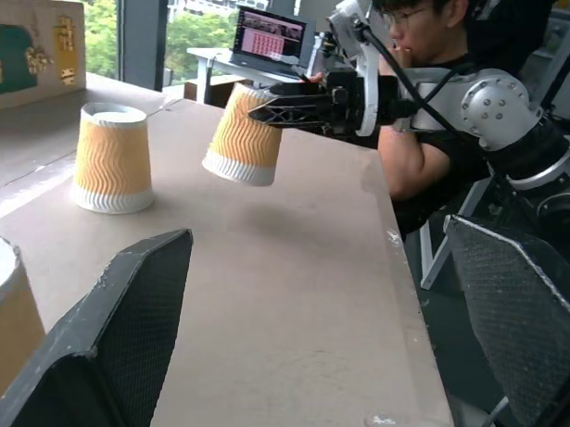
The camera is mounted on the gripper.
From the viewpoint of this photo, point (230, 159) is 0.359 meters away.
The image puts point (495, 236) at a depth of 0.077 meters.
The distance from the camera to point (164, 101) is 0.655 meters.
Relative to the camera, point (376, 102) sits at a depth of 0.308 meters.
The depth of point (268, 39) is 1.454 meters.
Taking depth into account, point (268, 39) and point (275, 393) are 1.478 meters apart.
